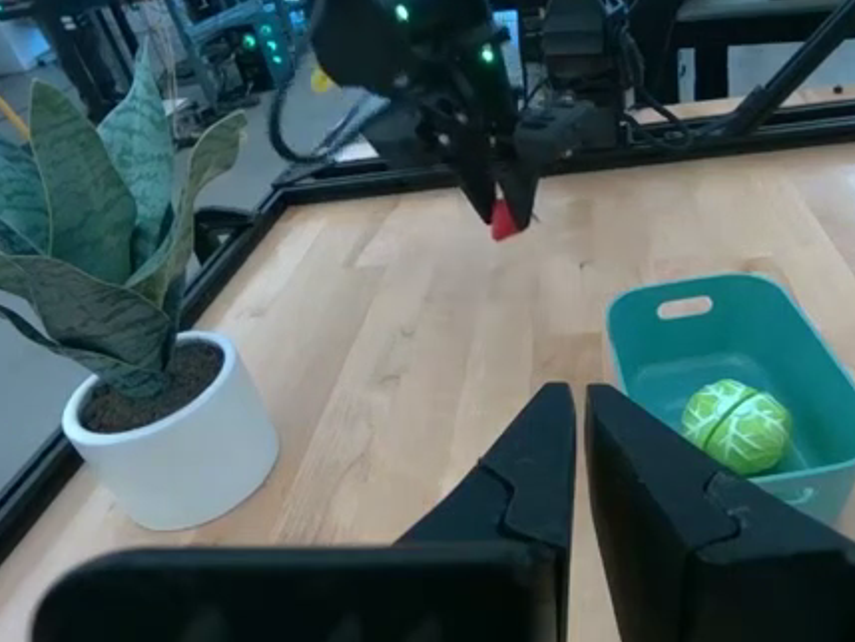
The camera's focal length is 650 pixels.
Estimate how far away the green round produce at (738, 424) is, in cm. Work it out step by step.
Physical size: about 5.0 cm
Edges: (693, 397), (784, 451)
Size in the image = sqrt((784 - 693)^2 + (451 - 397)^2) = 106 px
Distance = focal length * physical size / size in the image = 650 * 5.0 / 106 = 30.7 cm
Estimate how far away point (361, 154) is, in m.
0.803
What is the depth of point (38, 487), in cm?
39.4
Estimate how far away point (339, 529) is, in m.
0.352
